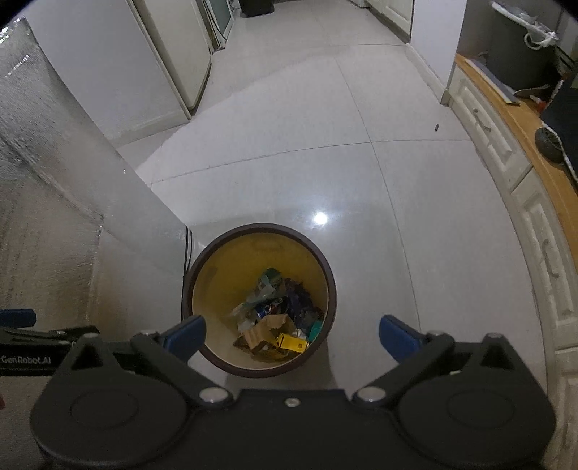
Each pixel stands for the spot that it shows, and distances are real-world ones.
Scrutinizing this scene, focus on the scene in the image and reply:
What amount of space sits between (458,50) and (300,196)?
813mm

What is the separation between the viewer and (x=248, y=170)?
834 millimetres

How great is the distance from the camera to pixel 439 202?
2.333ft

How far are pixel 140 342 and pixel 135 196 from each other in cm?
52.3

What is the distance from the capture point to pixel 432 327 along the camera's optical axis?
1.937 feet

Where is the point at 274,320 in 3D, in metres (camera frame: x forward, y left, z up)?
(0.519, 0.042, -0.136)

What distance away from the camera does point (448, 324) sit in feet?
1.92

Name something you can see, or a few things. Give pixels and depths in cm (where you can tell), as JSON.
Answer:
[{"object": "teal lid", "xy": [316, 330]}, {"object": "tall silvery textured panel", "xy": [43, 174]}, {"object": "round bin", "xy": [327, 268], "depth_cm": 40.7}, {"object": "yellow box", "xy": [292, 342], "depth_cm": 51.3}]

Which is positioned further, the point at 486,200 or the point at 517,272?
the point at 486,200

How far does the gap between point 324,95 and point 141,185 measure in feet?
2.58

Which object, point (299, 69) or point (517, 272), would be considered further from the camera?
point (299, 69)

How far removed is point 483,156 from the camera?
2.392 feet

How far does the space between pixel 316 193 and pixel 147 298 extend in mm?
533

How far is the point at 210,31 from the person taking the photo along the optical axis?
112.9cm

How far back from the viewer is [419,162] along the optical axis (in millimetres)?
772

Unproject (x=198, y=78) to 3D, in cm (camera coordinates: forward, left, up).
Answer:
(101.1, 45.3, 80.8)

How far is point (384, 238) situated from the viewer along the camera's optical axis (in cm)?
69.3

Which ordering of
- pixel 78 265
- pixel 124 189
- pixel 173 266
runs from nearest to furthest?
pixel 78 265
pixel 124 189
pixel 173 266
